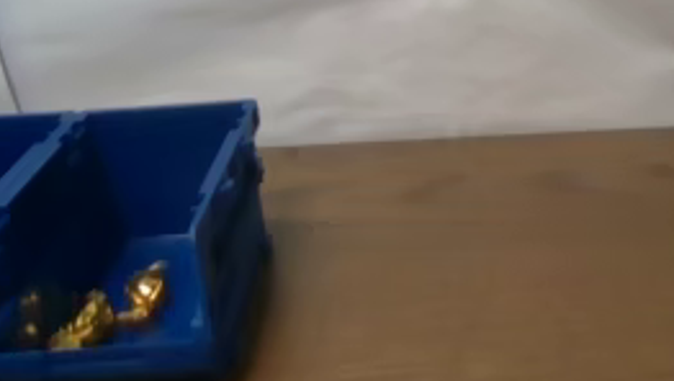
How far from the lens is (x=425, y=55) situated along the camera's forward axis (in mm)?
588

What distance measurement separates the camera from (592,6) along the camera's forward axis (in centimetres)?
55.9

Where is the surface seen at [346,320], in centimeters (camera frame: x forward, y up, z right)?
(42.8, -6.6, 0.6)

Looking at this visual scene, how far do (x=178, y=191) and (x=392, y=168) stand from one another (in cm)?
14.8

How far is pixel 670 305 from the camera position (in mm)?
400

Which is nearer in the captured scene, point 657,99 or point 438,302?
point 438,302

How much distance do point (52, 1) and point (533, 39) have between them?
0.316 meters

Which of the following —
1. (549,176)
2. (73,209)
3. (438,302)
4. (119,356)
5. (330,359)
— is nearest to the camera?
(119,356)

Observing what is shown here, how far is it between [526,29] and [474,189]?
0.394 feet

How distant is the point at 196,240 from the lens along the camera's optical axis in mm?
362

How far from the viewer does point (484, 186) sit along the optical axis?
54.3cm

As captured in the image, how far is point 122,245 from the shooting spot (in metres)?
0.512

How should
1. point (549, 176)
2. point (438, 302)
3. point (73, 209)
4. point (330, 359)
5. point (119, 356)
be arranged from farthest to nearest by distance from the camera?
point (549, 176)
point (73, 209)
point (438, 302)
point (330, 359)
point (119, 356)

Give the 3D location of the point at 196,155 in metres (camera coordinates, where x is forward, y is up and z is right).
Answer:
(0.496, 0.018, -0.075)

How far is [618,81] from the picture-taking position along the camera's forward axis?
582 millimetres

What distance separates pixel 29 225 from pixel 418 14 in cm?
28.5

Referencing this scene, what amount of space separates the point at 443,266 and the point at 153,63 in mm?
265

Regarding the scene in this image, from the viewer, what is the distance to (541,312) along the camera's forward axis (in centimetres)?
40.9

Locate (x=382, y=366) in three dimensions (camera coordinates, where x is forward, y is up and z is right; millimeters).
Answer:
(388, -82, 22)

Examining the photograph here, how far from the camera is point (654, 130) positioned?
0.594 meters

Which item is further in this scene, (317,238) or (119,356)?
(317,238)

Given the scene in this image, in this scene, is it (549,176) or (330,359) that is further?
(549,176)

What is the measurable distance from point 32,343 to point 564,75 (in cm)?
37.6
